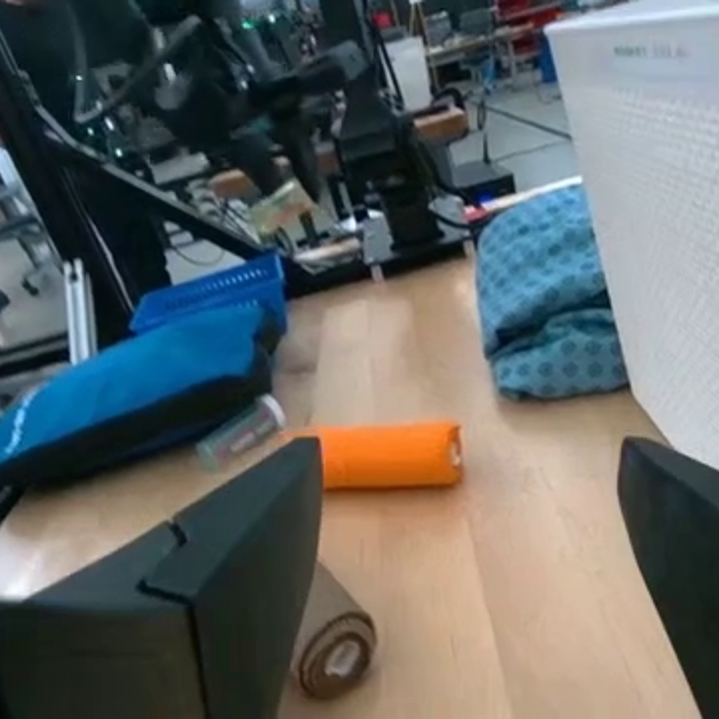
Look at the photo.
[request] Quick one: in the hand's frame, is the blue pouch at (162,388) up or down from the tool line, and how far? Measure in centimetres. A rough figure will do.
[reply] 13 centimetres down
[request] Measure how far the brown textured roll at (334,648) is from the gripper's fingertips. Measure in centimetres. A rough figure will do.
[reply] ~19 centimetres
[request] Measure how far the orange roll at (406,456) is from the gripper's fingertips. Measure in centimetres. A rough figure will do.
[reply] ~26 centimetres
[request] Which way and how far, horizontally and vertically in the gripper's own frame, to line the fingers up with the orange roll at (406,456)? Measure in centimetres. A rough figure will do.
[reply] 2 centimetres left / 13 centimetres down
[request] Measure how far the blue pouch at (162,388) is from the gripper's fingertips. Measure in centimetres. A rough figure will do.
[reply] ~41 centimetres
